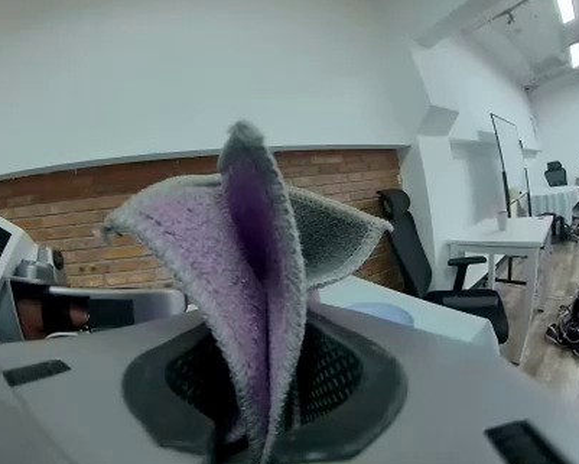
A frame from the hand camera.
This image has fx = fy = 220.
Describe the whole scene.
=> A fuzzy purple and grey cloth stands up close to the camera, in front of a dark piece with mesh-like patches. Behind it are a white table, a black office chair and a wall that is brick below and white above. To the right, the room extends back past a white desk and a whiteboard over a wood-look floor.
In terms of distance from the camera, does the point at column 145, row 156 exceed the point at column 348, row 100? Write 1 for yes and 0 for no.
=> 0
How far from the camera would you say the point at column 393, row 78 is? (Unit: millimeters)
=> 1174
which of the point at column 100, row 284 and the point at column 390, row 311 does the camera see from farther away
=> point at column 100, row 284
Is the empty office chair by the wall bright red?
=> No, the office chair by the wall is black.
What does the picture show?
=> It shows a close-up of a folded purple and grey cloth in a bright office-like room with a brick and white wall.
